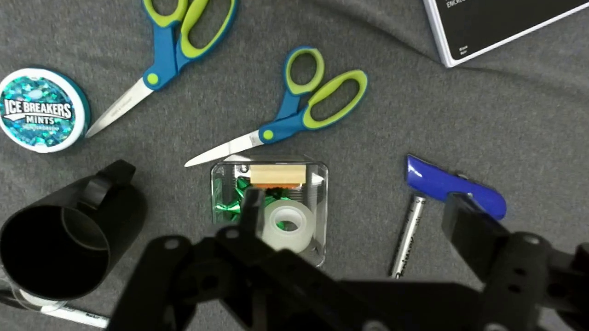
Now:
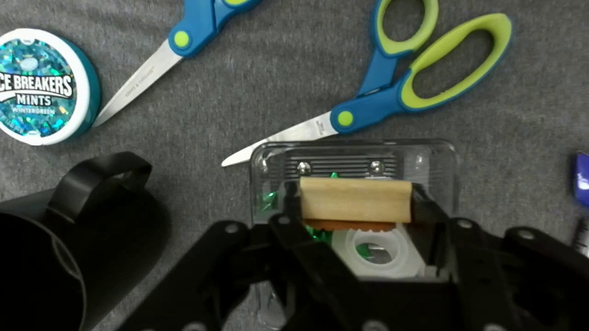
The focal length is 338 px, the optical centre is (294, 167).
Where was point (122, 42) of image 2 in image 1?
[106, 77]
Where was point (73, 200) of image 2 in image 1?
[95, 196]
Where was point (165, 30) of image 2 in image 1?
[139, 70]
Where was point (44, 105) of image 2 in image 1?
[49, 123]
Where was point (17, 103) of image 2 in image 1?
[27, 122]
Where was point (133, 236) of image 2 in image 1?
[127, 215]
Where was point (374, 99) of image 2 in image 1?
[286, 122]
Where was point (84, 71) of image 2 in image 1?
[80, 100]
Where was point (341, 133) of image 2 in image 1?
[266, 143]
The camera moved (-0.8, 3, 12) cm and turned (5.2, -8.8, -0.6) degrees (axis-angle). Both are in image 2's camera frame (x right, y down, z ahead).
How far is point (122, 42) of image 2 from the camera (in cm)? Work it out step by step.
In image 1: (106, 77)
Lens distortion: small
With the camera's turn undone = (106, 77) rotated by (-5.2, 8.8, 0.6) degrees = (173, 113)
Disparity in y = 113 − 42 = 71 px
Pixels from centre = 113 − 167 = -54 px
Depth = (focal length × move down − pixels from centre × move ahead) / disparity = (338 × 3 − (-54) × 12) / 71 = (1014 − (-648)) / 71 = 1662 / 71 = 23.4 cm
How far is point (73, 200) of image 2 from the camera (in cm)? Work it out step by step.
In image 1: (95, 196)
Lens distortion: small
With the camera's turn undone = (95, 196) rotated by (-5.2, 8.8, 0.6) degrees = (157, 222)
Disparity in x = 157 − 73 = 84 px
Pixels from centre = 157 − 294 = -137 px
Depth = (focal length × move right − pixels from centre × move ahead) / disparity = (338 × (-0.8) − (-137) × 12) / 84 = (-270.4 − (-1644)) / 84 = 1373.6 / 84 = 16.4 cm
